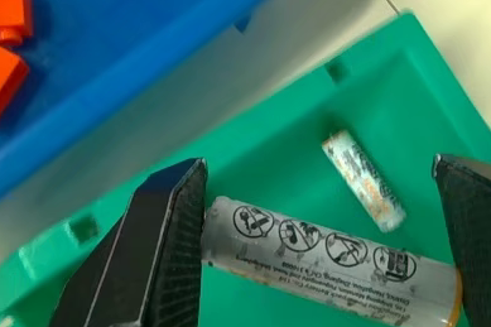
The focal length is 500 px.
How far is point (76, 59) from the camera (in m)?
0.209
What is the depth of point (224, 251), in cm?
9.9
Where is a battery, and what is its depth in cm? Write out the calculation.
Pixel: (331, 267)
Edges: (203, 230), (459, 307)
Size in pixels = √((459 − 203)² + (307 − 230)²) = 267 px
Physical size ≈ 5.1 cm
Distance = focal length × physical size / size in pixels = 500 × 5.1 / 267 = 9.6 cm
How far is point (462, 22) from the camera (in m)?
0.257
